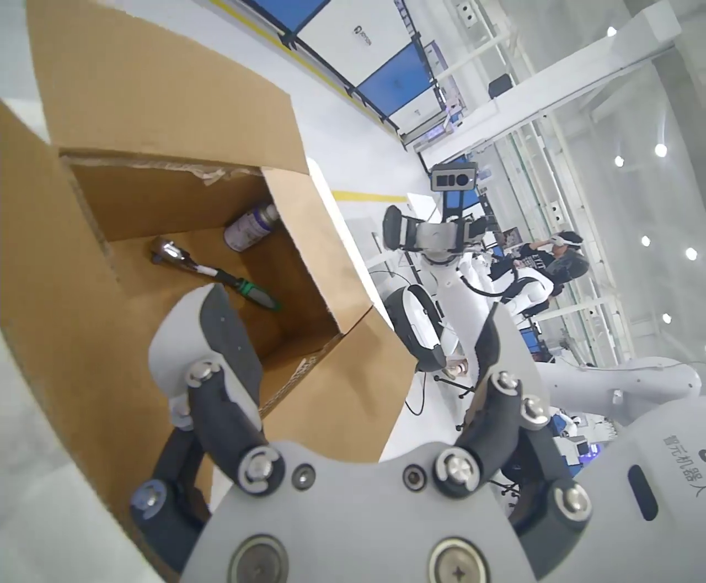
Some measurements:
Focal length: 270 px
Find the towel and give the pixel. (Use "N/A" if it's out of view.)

N/A

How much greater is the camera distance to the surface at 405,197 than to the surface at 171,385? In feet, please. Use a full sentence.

The surface at 405,197 is more remote from the camera than the surface at 171,385 by 13.7 feet.

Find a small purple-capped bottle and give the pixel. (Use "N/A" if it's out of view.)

252,226

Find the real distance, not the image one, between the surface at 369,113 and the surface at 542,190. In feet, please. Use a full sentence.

Measured in 3D, the distance from the surface at 369,113 to the surface at 542,190 is 14.7 feet.

